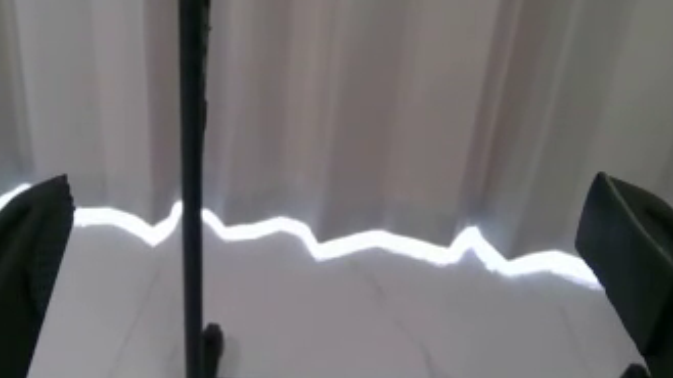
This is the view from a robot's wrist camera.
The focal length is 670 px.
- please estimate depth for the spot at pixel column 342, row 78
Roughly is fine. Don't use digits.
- One hundred twenty-one centimetres.
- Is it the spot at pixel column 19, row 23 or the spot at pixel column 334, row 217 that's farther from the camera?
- The spot at pixel column 334, row 217.
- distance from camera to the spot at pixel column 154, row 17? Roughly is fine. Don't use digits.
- One hundred sixteen centimetres.
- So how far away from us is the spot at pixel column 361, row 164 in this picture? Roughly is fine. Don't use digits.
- One hundred thirty centimetres.
